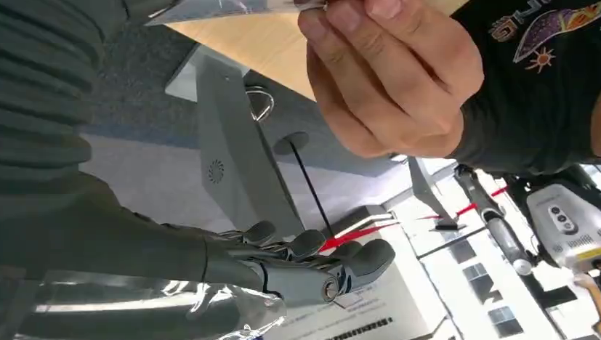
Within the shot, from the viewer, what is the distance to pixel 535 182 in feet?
5.158

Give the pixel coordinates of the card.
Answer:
(224,6)

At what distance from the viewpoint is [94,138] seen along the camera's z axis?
151.6cm

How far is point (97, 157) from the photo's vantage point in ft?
5.369

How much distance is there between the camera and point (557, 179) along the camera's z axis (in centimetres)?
148.9
